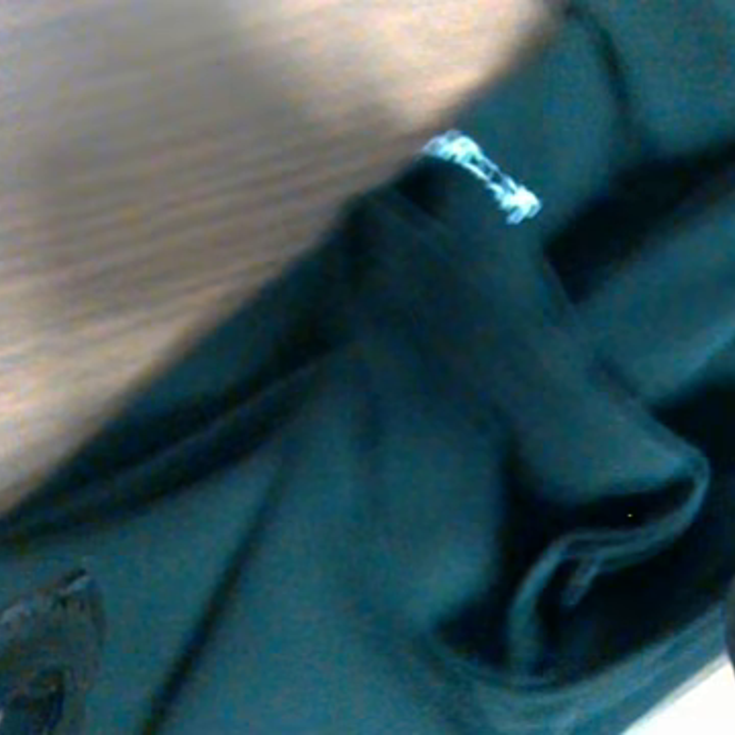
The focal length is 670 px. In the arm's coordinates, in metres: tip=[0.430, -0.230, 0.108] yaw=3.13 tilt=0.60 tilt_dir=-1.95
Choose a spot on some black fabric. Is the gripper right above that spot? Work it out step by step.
Black fabric: at (415, 517)
Spot straight below the gripper: (331, 517)
Gap right in the image ≈ 0.024 m
Gap up in the image ≈ 0.000 m
Image right, in the arm's axes = (cos(yaw), sin(yaw)) = (cos(3.13), sin(3.13)) = (-1.000, 0.012)
Image up, in the arm's axes = (-sin(yaw), cos(yaw)) = (-0.012, -1.000)
Move = gap right * image right + gap up * image up = 0.024 * (-1.000, 0.012) + 0.000 * (-0.012, -1.000) = (-0.024, 0.000) m
Target = tip + move = (0.430, -0.230) + (-0.024, 0.000) = (0.406, -0.230) m
Distance to move = sqrt((-0.024)^2 + 0.000^2) = 0.024 m
Lined up (within 0.02 m)? 0.024 >= 0.02, so no
